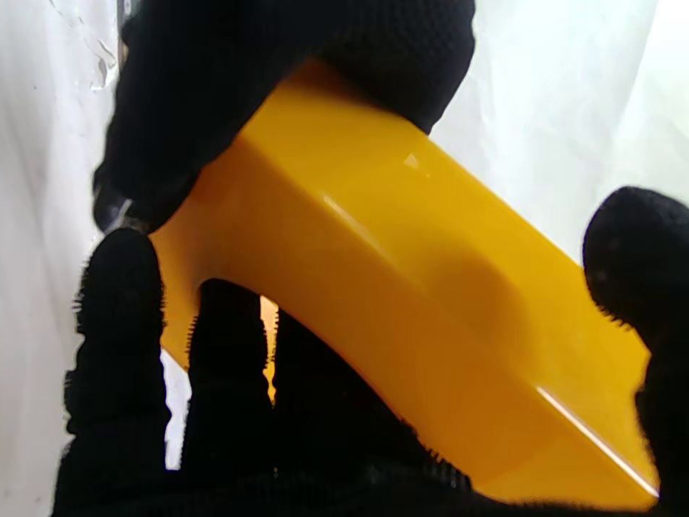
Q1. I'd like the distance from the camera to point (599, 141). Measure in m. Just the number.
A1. 0.620

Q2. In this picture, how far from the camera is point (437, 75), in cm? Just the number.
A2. 11.6

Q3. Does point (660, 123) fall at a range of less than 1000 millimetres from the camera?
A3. yes

